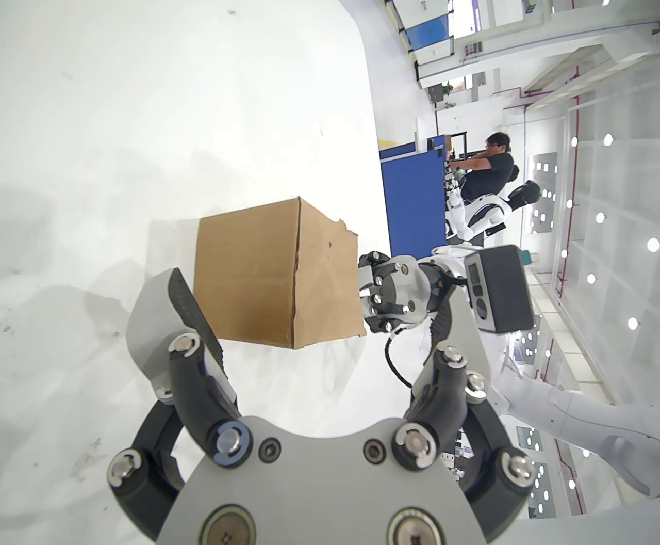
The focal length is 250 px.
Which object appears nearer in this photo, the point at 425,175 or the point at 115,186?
the point at 115,186

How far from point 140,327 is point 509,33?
6508 mm

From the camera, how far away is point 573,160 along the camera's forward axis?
4697 millimetres

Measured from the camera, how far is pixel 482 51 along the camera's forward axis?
4.059 m

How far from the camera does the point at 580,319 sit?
4.853 metres

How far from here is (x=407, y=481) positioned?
5.1cm

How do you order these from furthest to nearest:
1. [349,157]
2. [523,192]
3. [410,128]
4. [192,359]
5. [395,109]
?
[410,128] → [395,109] → [523,192] → [349,157] → [192,359]

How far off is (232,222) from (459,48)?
636.2cm

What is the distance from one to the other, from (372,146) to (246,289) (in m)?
0.501

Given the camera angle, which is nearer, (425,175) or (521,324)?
(521,324)

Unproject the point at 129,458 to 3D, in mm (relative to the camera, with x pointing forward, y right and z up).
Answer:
(64, -54, -50)

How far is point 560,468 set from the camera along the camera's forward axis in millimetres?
3918

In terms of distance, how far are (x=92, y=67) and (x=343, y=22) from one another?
465mm

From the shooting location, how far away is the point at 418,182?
1004 mm

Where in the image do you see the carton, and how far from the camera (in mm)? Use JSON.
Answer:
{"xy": [273, 279], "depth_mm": 132}

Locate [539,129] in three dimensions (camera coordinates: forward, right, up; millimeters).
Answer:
(4871, 4633, 3162)

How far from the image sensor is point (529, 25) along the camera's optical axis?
3.592 metres

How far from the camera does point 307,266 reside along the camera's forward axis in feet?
0.442
